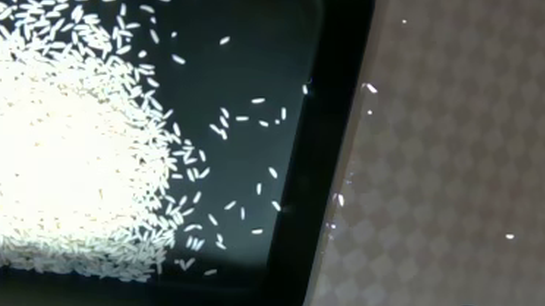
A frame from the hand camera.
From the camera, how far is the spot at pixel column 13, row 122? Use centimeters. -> Maybe 21.6 cm.
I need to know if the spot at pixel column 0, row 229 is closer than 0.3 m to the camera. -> Yes.
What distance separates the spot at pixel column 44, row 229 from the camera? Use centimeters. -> Roughly 22.2 cm from the viewpoint.
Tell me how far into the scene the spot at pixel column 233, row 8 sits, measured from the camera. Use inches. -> The camera is 9.3 in from the spot at pixel column 233, row 8.
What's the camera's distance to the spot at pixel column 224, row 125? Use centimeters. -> Roughly 24.1 cm from the viewpoint.
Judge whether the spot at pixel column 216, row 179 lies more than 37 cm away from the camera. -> No.
